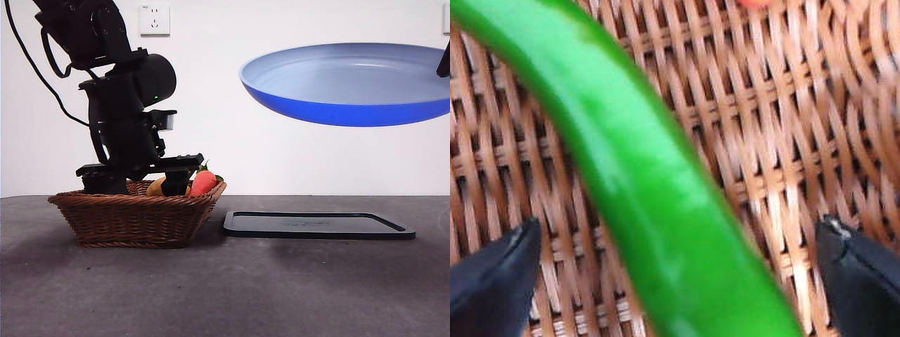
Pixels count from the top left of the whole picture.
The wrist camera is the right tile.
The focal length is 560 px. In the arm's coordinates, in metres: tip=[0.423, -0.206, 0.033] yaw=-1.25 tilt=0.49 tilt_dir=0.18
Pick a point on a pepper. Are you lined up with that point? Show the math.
Pepper: at (635, 184)
Going straight down, the gripper lands at: (679, 235)
Gap right in the image ≈ -0.011 m
Gap up in the image ≈ 0.012 m
Image right, in the arm's axes = (cos(yaw), sin(yaw)) = (cos(-1.25), sin(-1.25)) = (0.315, -0.949)
Image up, in the arm's axes = (-sin(yaw), cos(yaw)) = (0.949, 0.315)
Move = gap right × image right + gap up × image up = -0.011 × (0.315, -0.949) + 0.012 × (0.949, 0.315) = (0.008, 0.014) m
Target = tip + move = (0.423, -0.206) + (0.008, 0.014) = (0.431, -0.192) m
Distance to move = √(0.008² + 0.014²) = 0.016 m
Lined up (within 0.02 m)? 0.016 < 0.02, so yes
